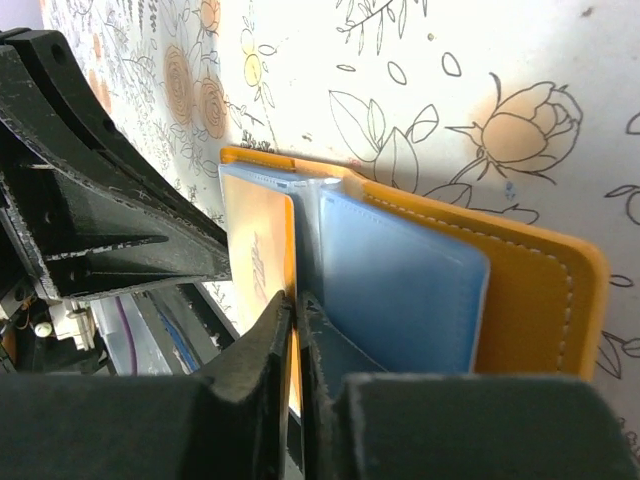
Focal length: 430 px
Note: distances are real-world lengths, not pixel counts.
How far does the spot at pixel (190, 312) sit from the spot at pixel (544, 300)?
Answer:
0.261 metres.
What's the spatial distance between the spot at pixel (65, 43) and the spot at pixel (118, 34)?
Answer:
0.130 metres.
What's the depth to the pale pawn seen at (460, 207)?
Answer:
No pale pawn in this image.
